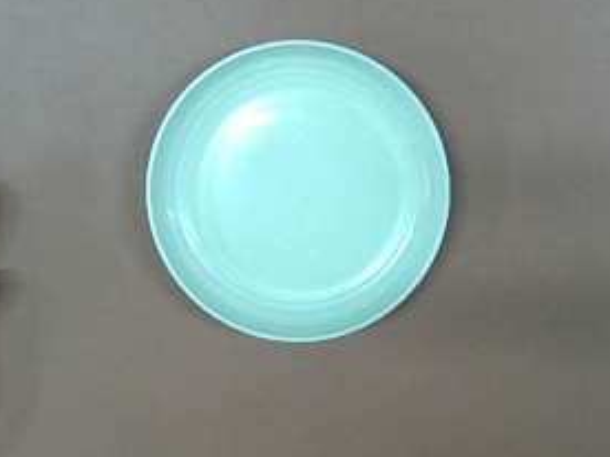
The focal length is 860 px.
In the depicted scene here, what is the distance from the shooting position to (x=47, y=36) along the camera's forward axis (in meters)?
0.571

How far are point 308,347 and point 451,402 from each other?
0.360 ft

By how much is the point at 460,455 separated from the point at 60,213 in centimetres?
33.1

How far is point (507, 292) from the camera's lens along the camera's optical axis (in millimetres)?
595

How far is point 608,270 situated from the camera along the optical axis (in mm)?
592

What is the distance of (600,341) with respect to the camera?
60.0cm

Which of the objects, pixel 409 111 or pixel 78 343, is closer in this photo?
pixel 409 111

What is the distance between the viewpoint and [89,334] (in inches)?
23.71

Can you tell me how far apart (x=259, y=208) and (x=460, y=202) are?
0.449 feet

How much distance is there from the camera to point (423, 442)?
2.007 ft

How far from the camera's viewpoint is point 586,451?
61.2 cm

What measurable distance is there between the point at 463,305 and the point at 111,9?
31.2cm

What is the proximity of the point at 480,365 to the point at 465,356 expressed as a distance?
13 millimetres

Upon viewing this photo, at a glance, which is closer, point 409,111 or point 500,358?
point 409,111

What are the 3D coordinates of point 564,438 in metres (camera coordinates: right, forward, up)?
(0.186, 0.610, -0.150)

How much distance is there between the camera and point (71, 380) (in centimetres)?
60.7

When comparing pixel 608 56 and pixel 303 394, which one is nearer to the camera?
pixel 608 56

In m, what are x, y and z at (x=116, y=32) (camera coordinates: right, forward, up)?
(-0.126, 0.571, 0.131)

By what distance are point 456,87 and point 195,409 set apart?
289 mm

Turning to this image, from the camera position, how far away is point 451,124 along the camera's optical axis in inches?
22.76

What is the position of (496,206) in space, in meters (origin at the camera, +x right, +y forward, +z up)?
(0.130, 0.586, 0.015)
